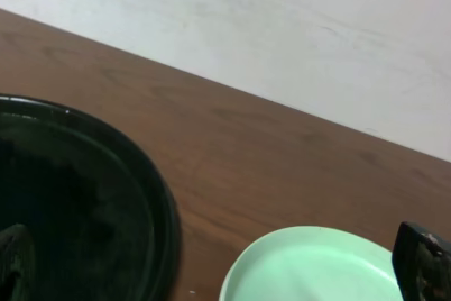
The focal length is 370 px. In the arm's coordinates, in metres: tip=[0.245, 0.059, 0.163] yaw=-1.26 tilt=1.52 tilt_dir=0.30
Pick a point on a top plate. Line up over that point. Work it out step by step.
Top plate: pixel (322, 281)
Where the gripper would land: below the image
Offset right in the image ≈ 0.131 m
Offset up in the image ≈ 0.142 m
Image right, in the arm's axes = (cos(yaw), sin(yaw)) = (cos(-1.26), sin(-1.26)) = (0.306, -0.952)
Image up, in the arm's axes = (-sin(yaw), cos(yaw)) = (0.952, 0.306)
Move = offset right × image right + offset up × image up = 0.131 × (0.306, -0.952) + 0.142 × (0.952, 0.306) = (0.175, -0.081) m
New position = tip + move = (0.245, 0.059) + (0.175, -0.081) = (0.420, -0.022) m
Distance to move = √(0.175² + (-0.081)²) = 0.193 m
Lined up before the move (within 0.02 m)? 0.193 ≥ 0.02, so no
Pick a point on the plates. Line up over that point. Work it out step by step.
Plates: pixel (226, 298)
Where the gripper would land: below the image
Offset right in the image ≈ 0.043 m
Offset up in the image ≈ 0.103 m
Image right, in the arm's axes = (cos(yaw), sin(yaw)) = (cos(-1.26), sin(-1.26)) = (0.306, -0.952)
Image up, in the arm's axes = (-sin(yaw), cos(yaw)) = (0.952, 0.306)
Move = offset right × image right + offset up × image up = 0.043 × (0.306, -0.952) + 0.103 × (0.952, 0.306) = (0.111, -0.009) m
New position = tip + move = (0.245, 0.059) + (0.111, -0.009) = (0.356, 0.050) m
Distance to move = √(0.111² + (-0.009)²) = 0.111 m
Lined up before the move (within 0.02 m)? 0.111 ≥ 0.02, so no
